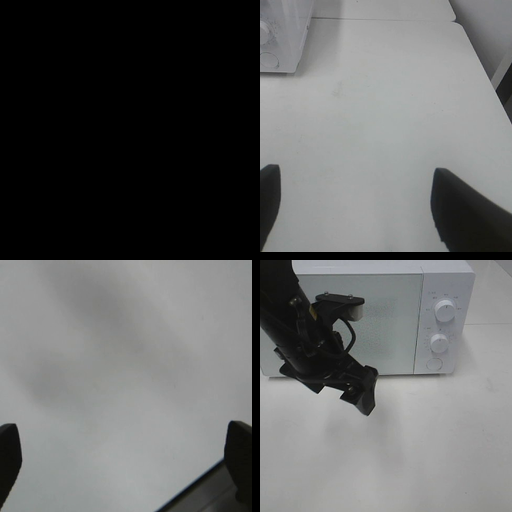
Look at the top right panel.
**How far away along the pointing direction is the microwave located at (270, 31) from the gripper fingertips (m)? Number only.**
0.373

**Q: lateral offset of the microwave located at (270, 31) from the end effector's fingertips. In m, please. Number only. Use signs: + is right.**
-0.144

